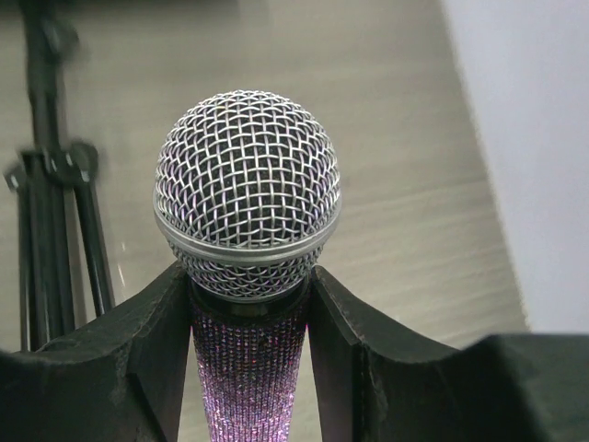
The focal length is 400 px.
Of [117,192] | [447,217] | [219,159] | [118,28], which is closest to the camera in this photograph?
[219,159]

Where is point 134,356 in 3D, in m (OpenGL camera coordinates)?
(-0.030, -0.026, -0.072)

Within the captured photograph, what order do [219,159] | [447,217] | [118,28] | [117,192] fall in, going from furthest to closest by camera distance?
[447,217] > [118,28] > [117,192] > [219,159]

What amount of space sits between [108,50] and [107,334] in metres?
0.346

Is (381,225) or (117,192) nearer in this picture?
(117,192)

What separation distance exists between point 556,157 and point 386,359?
0.401 meters

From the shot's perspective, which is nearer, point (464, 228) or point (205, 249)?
point (205, 249)

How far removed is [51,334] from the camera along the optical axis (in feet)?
0.836

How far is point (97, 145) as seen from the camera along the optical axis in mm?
329

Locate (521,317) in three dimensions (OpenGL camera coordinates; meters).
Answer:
(0.227, -0.097, -0.419)

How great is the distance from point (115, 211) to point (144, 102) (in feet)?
0.335

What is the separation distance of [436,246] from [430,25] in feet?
0.793

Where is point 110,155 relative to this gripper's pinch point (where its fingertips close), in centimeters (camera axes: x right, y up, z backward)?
(-14.2, 7.7, -18.3)

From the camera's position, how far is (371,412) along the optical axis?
0.226ft

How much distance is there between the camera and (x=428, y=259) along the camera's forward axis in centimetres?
39.9

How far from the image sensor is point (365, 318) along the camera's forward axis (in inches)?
3.70

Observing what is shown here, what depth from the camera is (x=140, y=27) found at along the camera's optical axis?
1.171ft

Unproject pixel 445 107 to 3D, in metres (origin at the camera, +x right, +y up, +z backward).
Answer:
(0.158, 0.120, -0.435)

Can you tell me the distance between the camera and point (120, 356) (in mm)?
65

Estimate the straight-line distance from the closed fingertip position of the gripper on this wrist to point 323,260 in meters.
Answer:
0.225

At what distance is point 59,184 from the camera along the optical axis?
0.935 feet

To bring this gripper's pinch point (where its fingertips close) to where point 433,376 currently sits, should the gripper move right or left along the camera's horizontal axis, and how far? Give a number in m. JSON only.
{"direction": "right", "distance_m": 0.033}

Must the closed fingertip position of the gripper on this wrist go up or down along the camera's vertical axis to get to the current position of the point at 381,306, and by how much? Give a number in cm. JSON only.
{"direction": "down", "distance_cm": 5.9}

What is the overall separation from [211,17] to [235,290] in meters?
0.353

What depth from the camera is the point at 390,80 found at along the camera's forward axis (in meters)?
0.422

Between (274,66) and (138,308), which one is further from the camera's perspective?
(274,66)

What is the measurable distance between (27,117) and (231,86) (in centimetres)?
18.0
